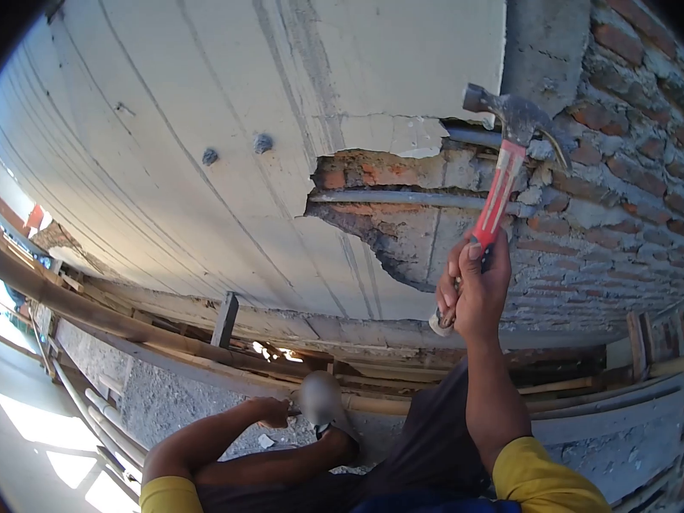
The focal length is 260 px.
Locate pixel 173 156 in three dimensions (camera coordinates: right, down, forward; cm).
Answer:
(-32.2, -19.7, 40.2)

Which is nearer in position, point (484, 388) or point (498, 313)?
point (498, 313)

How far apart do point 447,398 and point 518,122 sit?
20.12 inches

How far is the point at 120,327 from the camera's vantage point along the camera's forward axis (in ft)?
1.542

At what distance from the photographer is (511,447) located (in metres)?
0.221

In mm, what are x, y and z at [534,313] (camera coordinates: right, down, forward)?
(782, 219, 842)

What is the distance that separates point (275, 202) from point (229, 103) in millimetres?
226

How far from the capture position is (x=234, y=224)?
0.591 metres

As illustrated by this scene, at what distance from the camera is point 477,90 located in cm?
17.6

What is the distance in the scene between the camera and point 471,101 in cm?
18.5

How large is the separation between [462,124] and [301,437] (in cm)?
76.1

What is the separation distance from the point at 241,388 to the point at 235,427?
256 millimetres

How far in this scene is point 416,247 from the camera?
23.09 inches

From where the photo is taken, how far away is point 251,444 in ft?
1.880

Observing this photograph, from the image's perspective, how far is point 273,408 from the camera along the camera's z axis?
0.454m

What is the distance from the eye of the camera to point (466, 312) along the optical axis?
0.782 ft

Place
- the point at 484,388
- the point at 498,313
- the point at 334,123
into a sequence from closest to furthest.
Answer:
the point at 498,313
the point at 484,388
the point at 334,123

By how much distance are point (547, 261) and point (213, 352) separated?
1153 millimetres

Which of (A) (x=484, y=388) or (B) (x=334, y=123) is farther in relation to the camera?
(B) (x=334, y=123)

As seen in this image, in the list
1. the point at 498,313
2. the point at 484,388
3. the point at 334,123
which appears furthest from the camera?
the point at 334,123

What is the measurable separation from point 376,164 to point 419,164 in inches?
2.75

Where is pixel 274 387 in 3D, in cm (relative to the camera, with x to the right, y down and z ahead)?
(-18.0, 33.9, 61.4)
